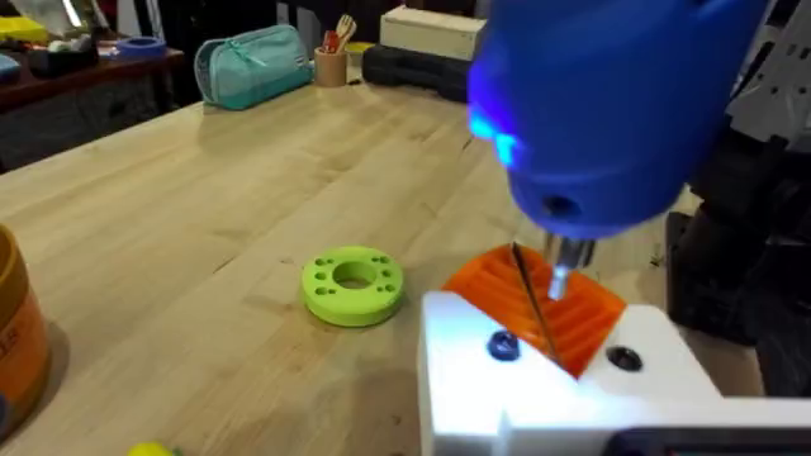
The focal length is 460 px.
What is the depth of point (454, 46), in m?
0.856
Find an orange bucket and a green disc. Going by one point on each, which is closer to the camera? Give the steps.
Orange bucket: pixel (23, 340), depth: about 28.4 cm
Green disc: pixel (352, 274), depth: about 41.6 cm
Depths: 28.4 < 41.6
Closer to the camera: orange bucket
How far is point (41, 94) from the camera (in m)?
1.325
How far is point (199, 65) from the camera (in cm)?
75.1
